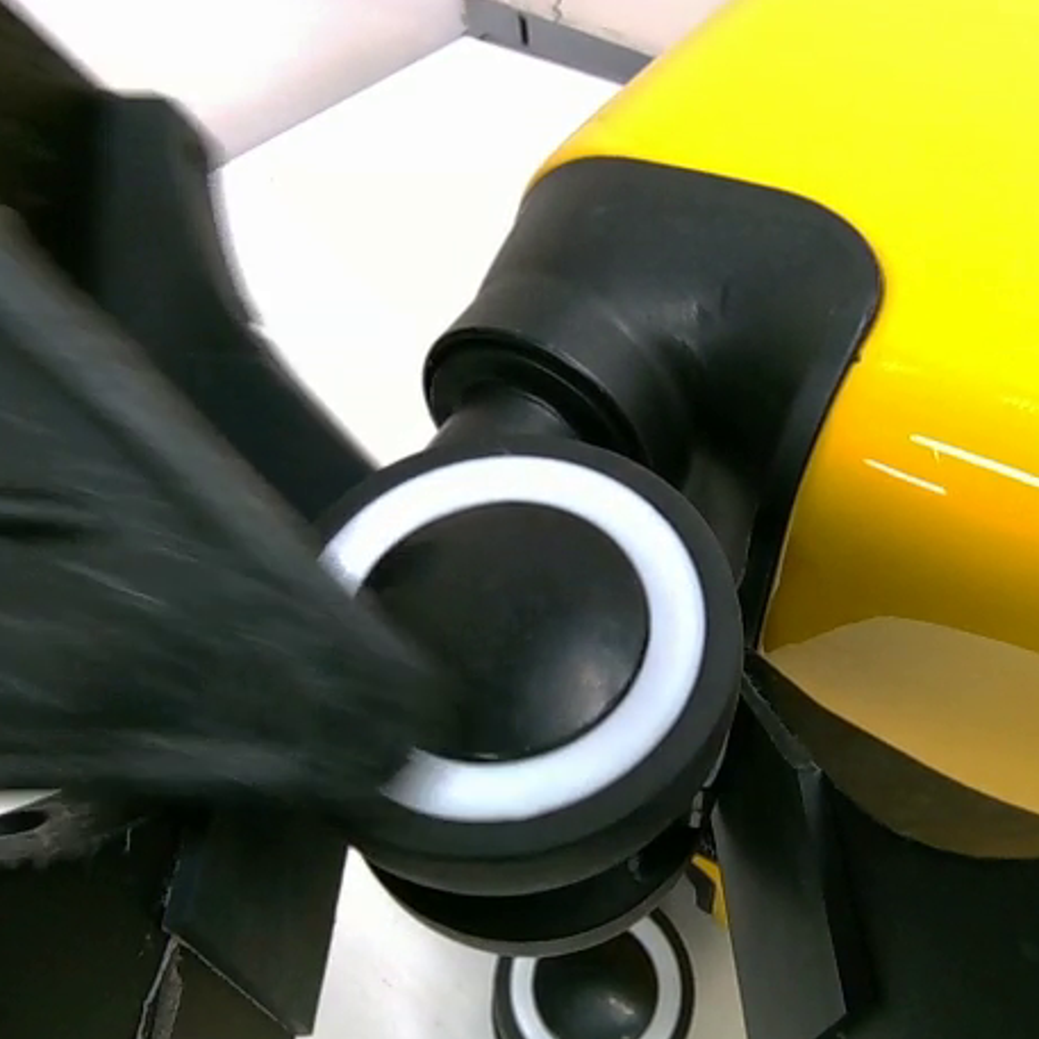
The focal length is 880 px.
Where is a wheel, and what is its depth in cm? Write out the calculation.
Location: (603, 1010)
Edge pixels: (494, 994), (694, 994)
Apparent span = 694 − 494 = 200 px
True span ≈ 5.5 cm
Depth = focal length × true span / apparent span = 880 × 5.5 / 200 = 24.2 cm
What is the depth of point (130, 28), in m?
0.539
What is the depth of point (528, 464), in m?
0.113
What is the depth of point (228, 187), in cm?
57.7
